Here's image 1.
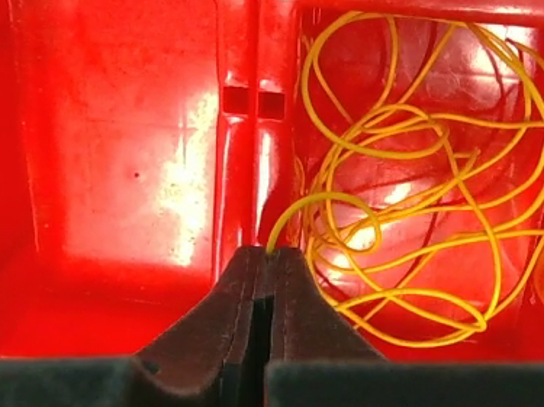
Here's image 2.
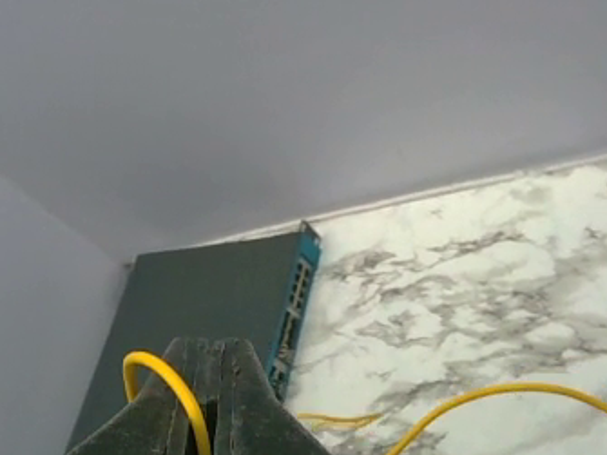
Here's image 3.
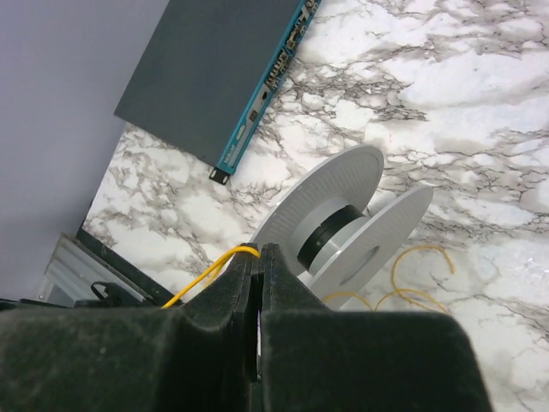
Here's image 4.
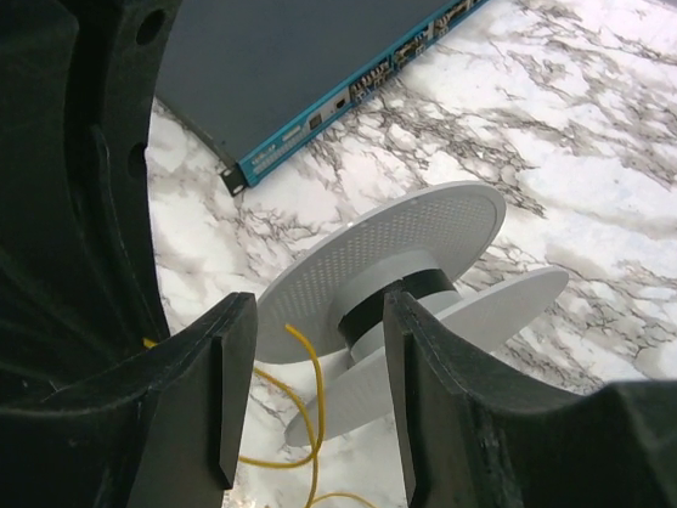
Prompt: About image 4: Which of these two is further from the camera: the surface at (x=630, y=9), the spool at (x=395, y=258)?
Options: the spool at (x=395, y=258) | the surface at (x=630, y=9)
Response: the surface at (x=630, y=9)

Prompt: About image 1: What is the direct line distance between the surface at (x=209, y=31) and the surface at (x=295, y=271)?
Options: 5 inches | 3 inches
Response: 5 inches

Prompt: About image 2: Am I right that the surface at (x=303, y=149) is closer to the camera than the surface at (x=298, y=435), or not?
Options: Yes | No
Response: No

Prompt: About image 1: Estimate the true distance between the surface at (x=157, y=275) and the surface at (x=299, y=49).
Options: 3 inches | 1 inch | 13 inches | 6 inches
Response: 6 inches

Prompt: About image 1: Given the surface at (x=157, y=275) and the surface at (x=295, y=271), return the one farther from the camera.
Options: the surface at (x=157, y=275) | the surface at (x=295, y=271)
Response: the surface at (x=157, y=275)

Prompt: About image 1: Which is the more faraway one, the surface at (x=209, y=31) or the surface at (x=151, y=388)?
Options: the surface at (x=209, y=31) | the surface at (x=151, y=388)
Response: the surface at (x=209, y=31)

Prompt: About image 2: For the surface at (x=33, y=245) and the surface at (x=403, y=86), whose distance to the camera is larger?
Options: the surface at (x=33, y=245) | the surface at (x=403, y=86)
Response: the surface at (x=33, y=245)

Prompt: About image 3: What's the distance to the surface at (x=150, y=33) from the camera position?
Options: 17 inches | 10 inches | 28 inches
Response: 28 inches

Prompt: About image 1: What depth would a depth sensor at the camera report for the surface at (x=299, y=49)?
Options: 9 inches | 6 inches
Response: 6 inches

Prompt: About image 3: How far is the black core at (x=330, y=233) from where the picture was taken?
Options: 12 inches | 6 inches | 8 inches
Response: 12 inches

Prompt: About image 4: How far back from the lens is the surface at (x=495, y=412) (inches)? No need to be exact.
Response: 2 inches

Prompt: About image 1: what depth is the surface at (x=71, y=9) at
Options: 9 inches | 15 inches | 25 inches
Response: 9 inches

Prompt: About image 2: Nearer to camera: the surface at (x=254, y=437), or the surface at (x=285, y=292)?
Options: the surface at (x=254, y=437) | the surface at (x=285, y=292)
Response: the surface at (x=254, y=437)

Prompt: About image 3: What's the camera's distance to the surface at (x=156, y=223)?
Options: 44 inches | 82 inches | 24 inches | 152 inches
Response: 24 inches

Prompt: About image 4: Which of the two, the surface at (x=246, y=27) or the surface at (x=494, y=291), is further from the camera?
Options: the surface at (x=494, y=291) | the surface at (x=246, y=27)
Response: the surface at (x=246, y=27)

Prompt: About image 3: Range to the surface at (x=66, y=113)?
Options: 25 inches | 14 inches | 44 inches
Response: 25 inches

